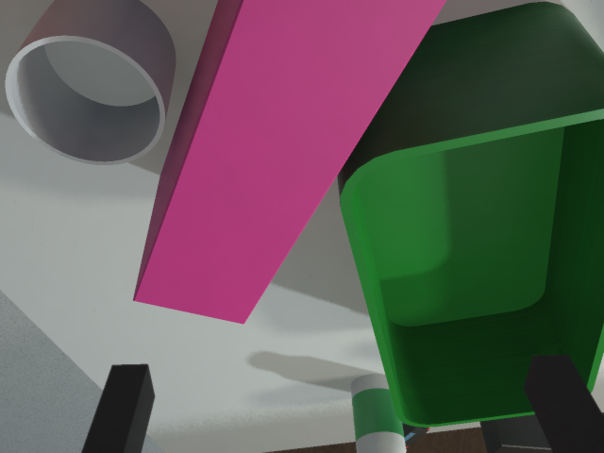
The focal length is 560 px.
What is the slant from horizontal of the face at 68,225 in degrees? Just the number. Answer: 0
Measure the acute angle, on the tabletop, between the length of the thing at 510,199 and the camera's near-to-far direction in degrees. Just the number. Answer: 12
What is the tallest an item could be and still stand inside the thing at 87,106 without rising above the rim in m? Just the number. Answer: 0.05
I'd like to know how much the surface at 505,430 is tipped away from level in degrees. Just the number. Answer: 90
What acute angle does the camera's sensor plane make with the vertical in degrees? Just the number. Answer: 44
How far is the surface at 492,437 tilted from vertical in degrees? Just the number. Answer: 0
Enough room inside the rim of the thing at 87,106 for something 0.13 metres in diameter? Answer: no
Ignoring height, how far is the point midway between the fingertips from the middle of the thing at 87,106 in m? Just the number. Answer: 0.11
